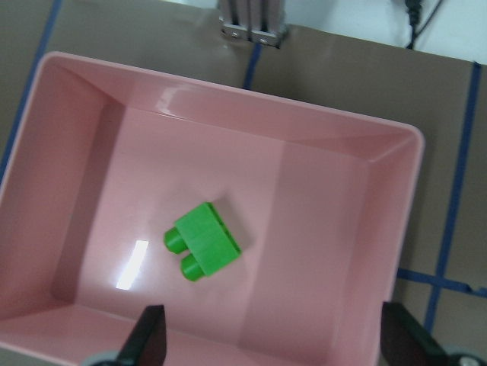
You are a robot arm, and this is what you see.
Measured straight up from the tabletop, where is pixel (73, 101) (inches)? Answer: 2.1in.
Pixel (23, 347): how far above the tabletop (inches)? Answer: 4.2in.
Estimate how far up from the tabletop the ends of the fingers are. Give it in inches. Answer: 8.5in.
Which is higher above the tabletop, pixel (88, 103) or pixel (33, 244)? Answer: Pixel (33, 244).
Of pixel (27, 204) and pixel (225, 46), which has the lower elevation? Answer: Pixel (225, 46).
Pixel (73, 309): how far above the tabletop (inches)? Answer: 0.8in.
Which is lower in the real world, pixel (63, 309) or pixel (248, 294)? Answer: Pixel (248, 294).
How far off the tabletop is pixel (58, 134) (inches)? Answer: 2.5in.
